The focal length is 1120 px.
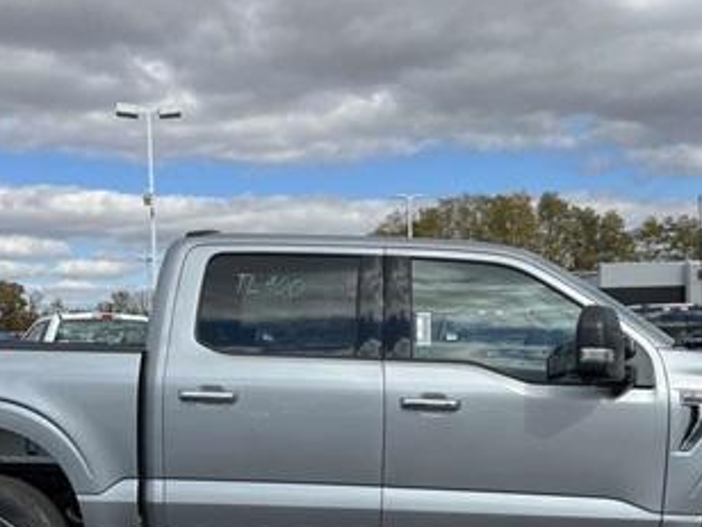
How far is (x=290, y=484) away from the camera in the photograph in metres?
5.15

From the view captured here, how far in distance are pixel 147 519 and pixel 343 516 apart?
0.94 meters

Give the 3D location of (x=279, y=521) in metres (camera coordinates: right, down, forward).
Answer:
(-0.34, 1.21, 5.15)

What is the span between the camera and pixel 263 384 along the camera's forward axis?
5174 millimetres

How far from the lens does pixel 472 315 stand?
17.5 ft

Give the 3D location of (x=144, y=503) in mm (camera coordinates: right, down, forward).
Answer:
(-979, 1135, 5207)

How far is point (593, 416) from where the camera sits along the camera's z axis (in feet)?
16.6

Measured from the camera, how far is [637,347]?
5.17m

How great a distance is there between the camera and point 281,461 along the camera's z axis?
515 cm

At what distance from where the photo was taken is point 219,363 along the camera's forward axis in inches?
207

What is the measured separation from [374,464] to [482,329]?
0.82 meters

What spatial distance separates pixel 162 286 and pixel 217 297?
293 mm

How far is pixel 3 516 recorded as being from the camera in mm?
5212

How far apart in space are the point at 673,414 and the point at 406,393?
48.1 inches

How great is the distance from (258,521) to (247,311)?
1009 mm

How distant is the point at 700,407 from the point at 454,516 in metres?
1.23

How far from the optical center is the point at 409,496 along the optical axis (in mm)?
5089

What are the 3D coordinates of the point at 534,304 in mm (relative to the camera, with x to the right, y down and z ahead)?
(874, 199, 5322)
